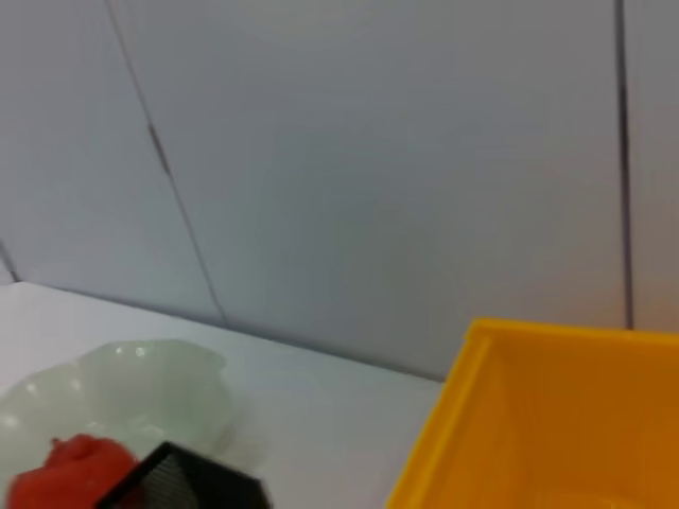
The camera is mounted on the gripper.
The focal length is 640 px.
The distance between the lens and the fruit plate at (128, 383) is 0.55 meters.
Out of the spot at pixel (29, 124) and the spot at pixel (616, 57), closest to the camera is the spot at pixel (616, 57).
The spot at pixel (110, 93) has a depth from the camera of 0.59 meters.
